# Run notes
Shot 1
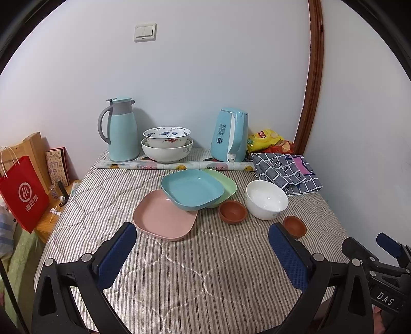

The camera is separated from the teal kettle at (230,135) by 54.6 centimeters.
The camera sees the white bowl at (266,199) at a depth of 42.6 centimeters.
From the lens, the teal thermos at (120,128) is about 48.9 centimeters away.
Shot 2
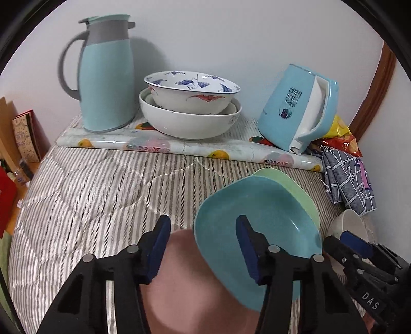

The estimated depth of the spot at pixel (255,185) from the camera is 18.7 centimeters.
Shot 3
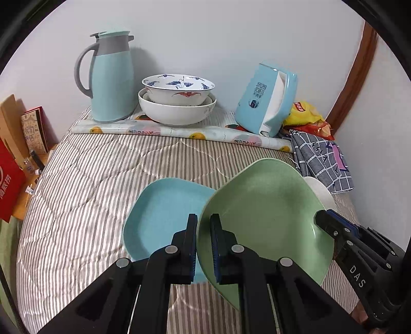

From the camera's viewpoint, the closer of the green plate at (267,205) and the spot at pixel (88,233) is the green plate at (267,205).
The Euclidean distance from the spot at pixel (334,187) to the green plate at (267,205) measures 39.6 centimeters.
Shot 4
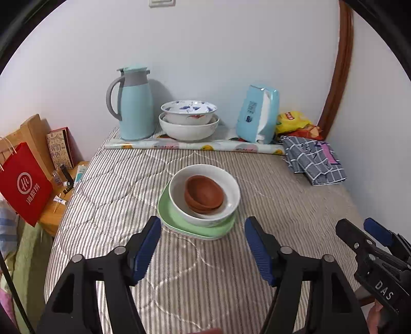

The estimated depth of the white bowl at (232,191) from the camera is 28.5 centimeters.
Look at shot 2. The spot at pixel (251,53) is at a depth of 28.2 centimeters.
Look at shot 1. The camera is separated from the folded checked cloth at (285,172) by 53.3 centimeters.
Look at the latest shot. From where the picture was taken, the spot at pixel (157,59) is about 42.0 centimeters away.
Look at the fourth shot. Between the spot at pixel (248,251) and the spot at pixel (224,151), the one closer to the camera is the spot at pixel (248,251).
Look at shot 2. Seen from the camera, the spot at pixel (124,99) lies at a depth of 25.4 centimeters.
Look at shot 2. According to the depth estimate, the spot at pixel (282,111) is 28.4 centimeters from the camera.
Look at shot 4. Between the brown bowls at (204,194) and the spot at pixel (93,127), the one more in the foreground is the brown bowls at (204,194).
